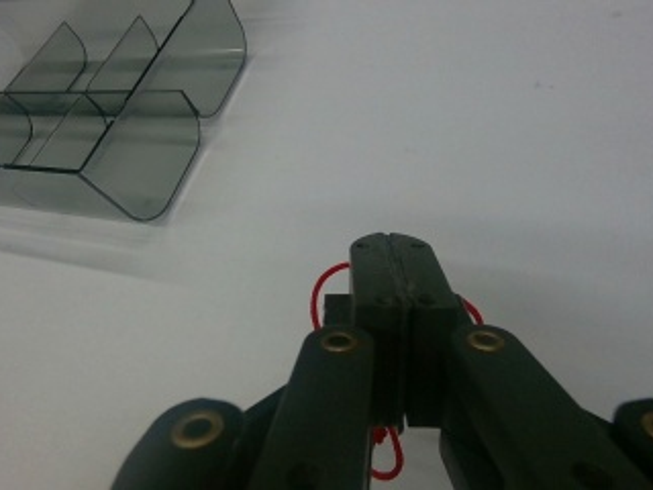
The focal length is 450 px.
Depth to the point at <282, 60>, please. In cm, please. 23.4 centimetres
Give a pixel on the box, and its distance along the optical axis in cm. <90, 105>, 22.8 centimetres
